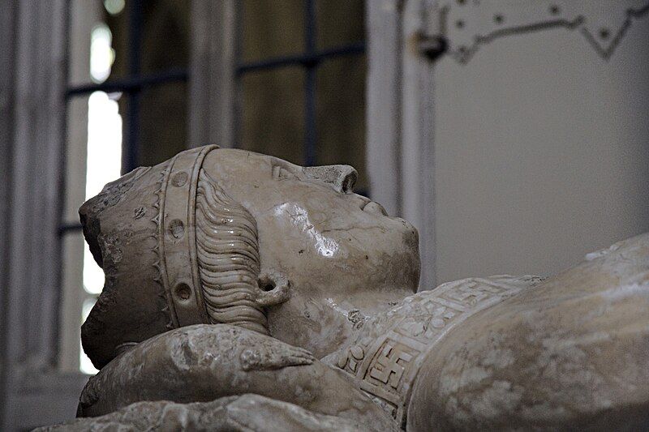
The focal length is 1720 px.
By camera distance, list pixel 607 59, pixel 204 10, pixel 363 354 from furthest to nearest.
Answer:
pixel 204 10
pixel 607 59
pixel 363 354

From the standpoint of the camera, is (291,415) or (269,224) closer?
(291,415)

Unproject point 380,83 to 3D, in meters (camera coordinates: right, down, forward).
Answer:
(0.24, -0.58, 7.43)

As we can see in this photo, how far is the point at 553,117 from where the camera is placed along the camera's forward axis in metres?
6.54

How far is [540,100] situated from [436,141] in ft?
1.72

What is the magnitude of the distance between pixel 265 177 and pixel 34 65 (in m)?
4.85

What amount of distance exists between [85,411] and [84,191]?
5455mm

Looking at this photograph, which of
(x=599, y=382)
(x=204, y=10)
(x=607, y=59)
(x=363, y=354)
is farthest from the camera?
(x=204, y=10)

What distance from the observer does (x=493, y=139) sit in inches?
263

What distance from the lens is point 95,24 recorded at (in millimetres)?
9491

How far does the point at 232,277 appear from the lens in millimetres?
3904

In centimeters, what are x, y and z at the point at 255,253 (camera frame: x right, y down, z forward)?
(-16, 9, 397)

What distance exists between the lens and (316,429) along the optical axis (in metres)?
3.14

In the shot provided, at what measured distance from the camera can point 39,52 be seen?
8746 millimetres

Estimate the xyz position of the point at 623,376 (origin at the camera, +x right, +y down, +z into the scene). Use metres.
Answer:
(0.53, 0.28, 3.02)

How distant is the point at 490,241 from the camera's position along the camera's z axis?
6570mm

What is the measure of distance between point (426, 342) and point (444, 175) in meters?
3.26

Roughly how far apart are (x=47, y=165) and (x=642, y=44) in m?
3.27

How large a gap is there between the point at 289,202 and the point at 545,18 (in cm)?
290

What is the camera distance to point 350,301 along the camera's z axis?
3.93 metres

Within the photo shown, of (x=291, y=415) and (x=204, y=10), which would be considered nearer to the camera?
(x=291, y=415)

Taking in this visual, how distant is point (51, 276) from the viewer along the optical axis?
8.32 m

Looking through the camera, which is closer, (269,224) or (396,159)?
(269,224)
